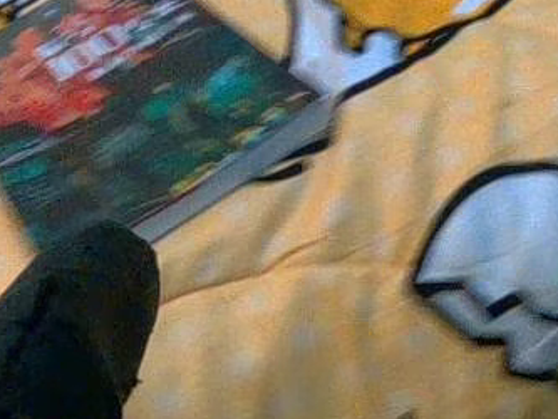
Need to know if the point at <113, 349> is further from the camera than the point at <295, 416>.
no
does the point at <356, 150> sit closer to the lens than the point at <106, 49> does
yes
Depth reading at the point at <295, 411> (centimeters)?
around 24.9 cm
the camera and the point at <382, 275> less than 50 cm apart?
yes
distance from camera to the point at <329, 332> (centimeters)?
around 25.2 cm
